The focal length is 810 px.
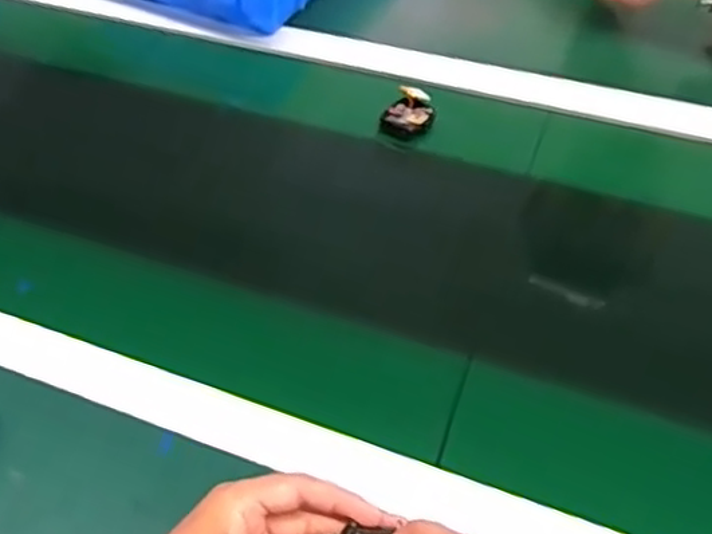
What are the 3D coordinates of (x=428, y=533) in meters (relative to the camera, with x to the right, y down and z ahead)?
(0.032, 0.124, 0.385)

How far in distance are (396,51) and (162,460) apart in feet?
1.585

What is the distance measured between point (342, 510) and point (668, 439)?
0.274 meters

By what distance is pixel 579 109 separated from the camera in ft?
2.647

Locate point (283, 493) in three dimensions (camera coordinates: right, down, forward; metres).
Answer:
(-0.038, 0.118, 0.417)

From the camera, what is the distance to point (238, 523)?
16.07 inches

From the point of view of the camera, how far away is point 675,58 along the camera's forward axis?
2.955 ft

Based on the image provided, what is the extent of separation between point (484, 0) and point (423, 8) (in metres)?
0.062

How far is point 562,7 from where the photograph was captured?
92.5 cm

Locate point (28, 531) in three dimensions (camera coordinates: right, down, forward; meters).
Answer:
(-0.202, 0.165, 0.464)

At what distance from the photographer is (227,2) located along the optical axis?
81.0 centimetres

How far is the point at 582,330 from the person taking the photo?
1.121 metres

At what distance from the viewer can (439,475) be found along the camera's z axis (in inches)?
31.17

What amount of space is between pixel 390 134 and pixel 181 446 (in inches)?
14.26

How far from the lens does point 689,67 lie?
90.0 centimetres

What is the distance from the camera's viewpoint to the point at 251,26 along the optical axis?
31.99 inches

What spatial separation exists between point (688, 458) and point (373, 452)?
1.027 ft
